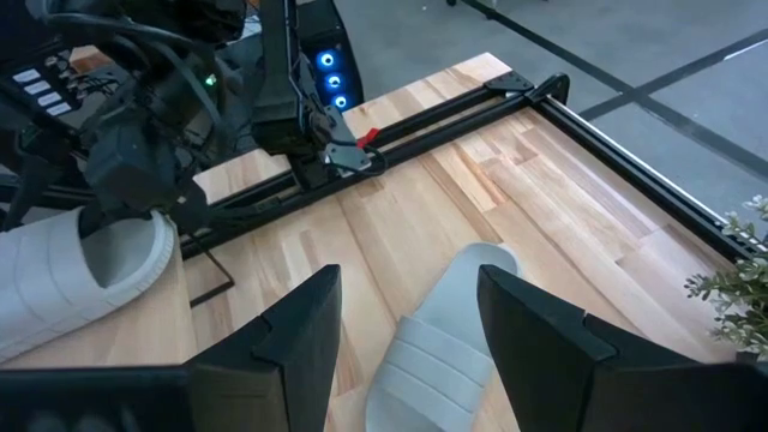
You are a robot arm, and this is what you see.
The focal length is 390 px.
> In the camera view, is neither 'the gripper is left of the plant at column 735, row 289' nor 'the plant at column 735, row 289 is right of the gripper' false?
yes
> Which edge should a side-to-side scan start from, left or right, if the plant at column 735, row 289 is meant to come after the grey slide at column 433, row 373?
left
